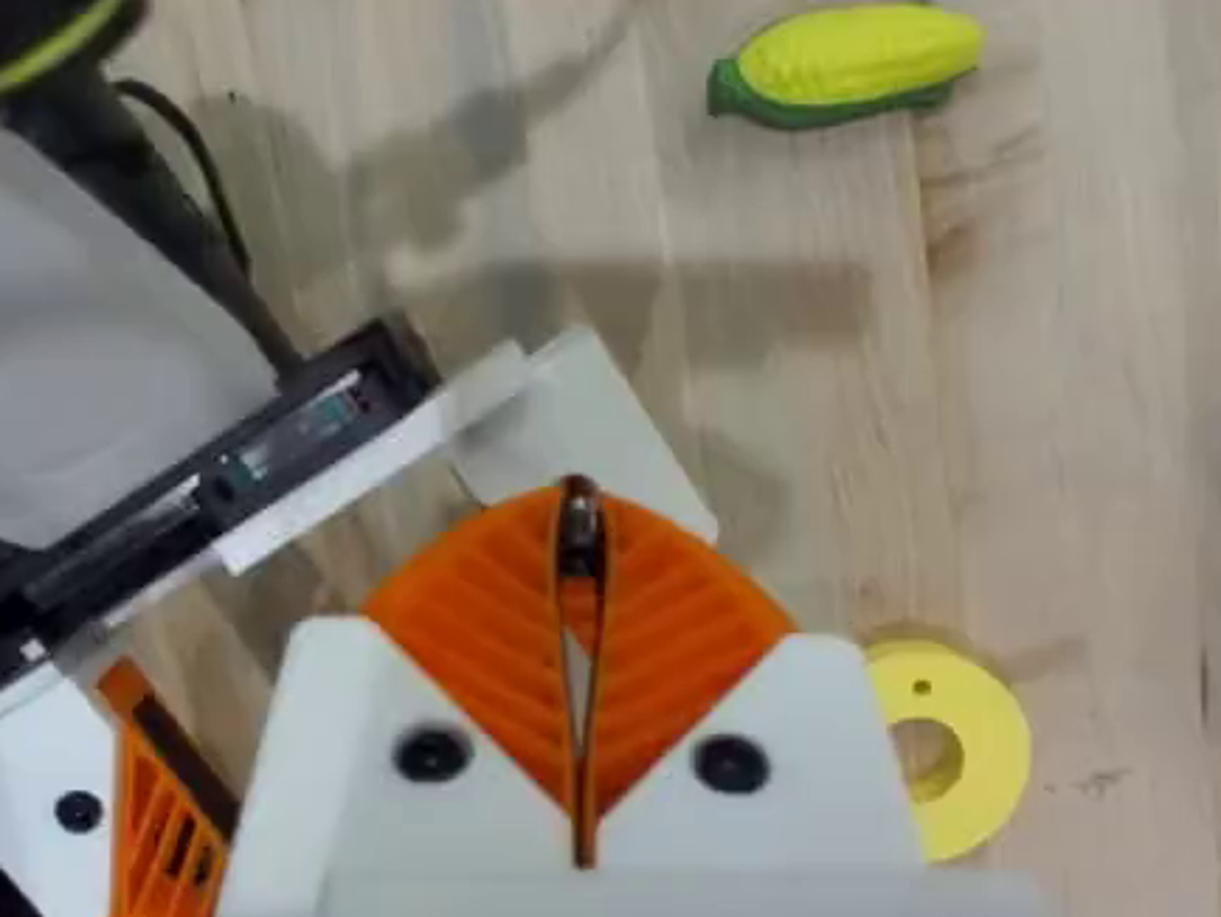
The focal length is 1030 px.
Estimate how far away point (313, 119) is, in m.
0.370
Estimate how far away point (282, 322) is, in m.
0.384
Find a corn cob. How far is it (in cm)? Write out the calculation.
Pixel: (848, 60)
Opposite edges: (706, 87), (984, 41)
Apparent size = √((984 − 706)² + (87 − 41)²) = 282 px
Actual size ≈ 9.0 cm
Depth = focal length × actual size / apparent size = 1030 × 9.0 / 282 = 32.9 cm
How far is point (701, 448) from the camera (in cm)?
39.1
